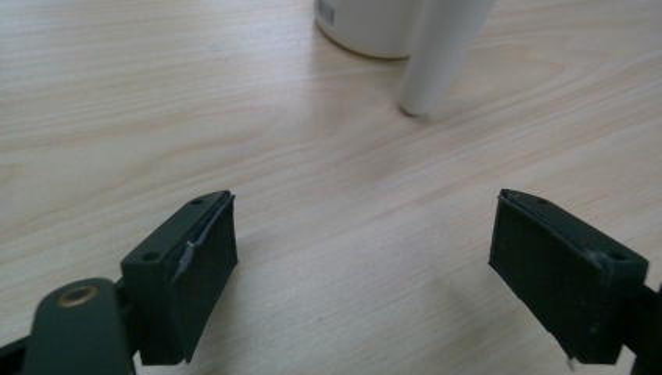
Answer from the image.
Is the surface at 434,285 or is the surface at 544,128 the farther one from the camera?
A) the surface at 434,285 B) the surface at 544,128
B) the surface at 544,128
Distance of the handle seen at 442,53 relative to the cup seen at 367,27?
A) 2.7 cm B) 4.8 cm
B) 4.8 cm
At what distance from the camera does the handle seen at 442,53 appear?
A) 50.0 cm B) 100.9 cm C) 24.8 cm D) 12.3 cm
D) 12.3 cm
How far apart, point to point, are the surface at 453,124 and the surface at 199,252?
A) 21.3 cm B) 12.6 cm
B) 12.6 cm
